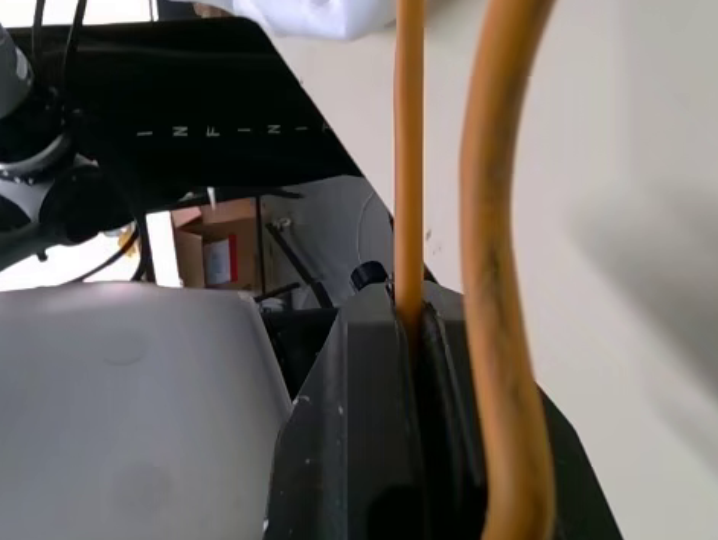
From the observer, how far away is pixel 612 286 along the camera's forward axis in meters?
0.137

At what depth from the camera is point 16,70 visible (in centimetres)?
33.5

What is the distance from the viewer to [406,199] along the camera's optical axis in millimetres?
79

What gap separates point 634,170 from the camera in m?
0.127

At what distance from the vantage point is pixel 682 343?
0.124m

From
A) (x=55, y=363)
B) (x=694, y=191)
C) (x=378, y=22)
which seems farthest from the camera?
(x=55, y=363)

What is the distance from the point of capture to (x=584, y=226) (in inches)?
5.58

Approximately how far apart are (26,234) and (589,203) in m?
0.372

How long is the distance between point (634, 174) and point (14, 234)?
0.383 m

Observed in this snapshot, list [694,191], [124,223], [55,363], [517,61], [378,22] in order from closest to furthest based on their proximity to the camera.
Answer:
[517,61] → [694,191] → [378,22] → [55,363] → [124,223]

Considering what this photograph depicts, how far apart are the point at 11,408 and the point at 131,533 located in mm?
75

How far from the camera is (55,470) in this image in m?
0.233

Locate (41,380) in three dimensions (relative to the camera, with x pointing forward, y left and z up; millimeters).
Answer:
(256, 137, -48)

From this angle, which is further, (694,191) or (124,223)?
(124,223)

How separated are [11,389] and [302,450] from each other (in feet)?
0.778

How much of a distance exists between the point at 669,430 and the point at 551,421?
82 mm

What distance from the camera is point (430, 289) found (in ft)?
0.265

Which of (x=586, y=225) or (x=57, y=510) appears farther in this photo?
(x=57, y=510)

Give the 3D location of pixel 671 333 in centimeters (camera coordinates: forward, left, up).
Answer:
(12.6, -6.5, -1.3)

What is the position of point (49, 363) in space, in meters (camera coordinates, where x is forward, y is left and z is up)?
(0.262, 0.137, -0.042)

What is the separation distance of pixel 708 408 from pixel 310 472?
9.7cm

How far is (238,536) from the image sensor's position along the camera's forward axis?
229 mm

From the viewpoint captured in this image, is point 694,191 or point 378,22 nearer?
point 694,191
